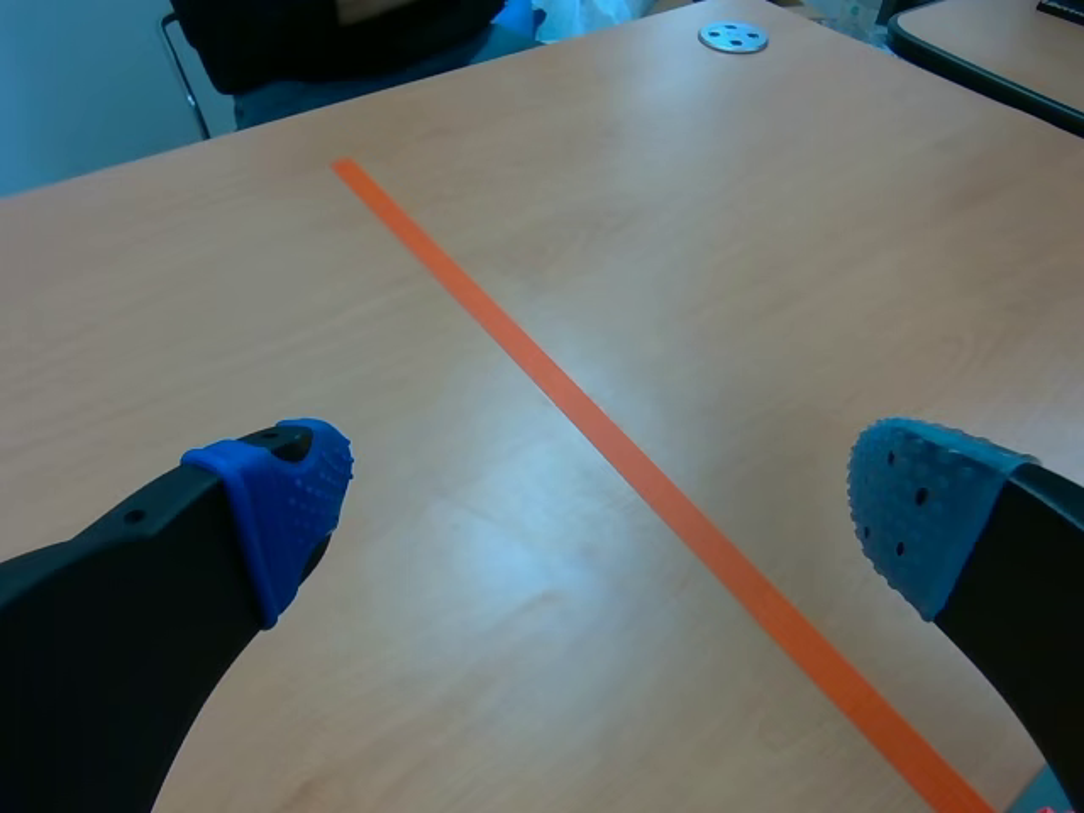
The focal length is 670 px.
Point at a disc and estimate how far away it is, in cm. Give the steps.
Location: (732, 33)
Endpoints: (698, 37), (768, 37)
Apparent size = 768 − 698 = 70 px
Real size ≈ 8.0 cm
Depth = focal length × real size ÷ apparent size = 670 × 8.0 ÷ 70 = 76.6 cm
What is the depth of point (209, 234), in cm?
48.9
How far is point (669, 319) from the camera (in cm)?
44.6
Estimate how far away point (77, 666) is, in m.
0.067
